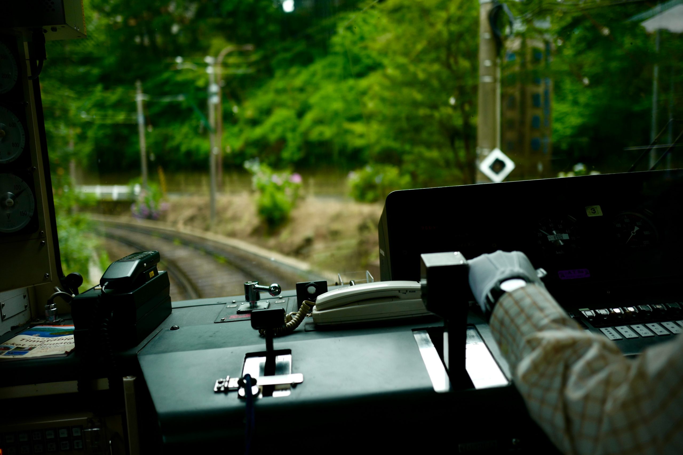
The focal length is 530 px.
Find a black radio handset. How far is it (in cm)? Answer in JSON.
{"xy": [131, 271], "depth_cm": 98.2}
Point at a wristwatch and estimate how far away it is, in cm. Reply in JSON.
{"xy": [503, 290], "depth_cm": 72.3}
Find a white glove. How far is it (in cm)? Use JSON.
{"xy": [498, 274], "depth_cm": 74.2}
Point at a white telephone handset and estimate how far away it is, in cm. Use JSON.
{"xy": [370, 303], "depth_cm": 100.4}
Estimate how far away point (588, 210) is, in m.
1.177
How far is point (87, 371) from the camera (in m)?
0.922
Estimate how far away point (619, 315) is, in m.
0.987
